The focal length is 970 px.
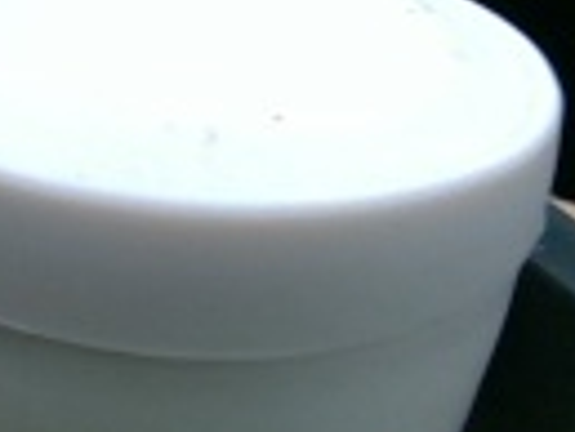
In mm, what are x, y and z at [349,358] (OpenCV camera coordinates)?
(4, 9, 66)

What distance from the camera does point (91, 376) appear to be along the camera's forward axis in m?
0.061

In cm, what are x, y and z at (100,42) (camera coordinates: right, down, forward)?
(-1.4, -1.3, 7.3)

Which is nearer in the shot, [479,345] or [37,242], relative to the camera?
[37,242]

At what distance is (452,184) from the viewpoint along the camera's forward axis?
6.5 cm

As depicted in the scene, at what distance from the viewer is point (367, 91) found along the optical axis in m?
0.073

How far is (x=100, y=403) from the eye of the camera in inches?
2.46

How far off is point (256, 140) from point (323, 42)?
18 mm

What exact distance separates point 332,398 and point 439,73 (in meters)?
0.026

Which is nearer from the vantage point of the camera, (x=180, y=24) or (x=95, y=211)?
(x=95, y=211)

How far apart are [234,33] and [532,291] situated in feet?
0.112

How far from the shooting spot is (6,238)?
57 mm

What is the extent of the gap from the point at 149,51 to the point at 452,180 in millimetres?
24

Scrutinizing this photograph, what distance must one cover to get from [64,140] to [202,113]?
10mm

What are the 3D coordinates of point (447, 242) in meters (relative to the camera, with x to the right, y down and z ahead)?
(0.010, 0.002, 0.067)

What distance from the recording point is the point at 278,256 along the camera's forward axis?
0.059 meters

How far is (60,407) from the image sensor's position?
6.3 cm

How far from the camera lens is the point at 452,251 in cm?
6.8

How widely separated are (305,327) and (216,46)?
25 millimetres

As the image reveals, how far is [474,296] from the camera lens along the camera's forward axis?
0.073 m
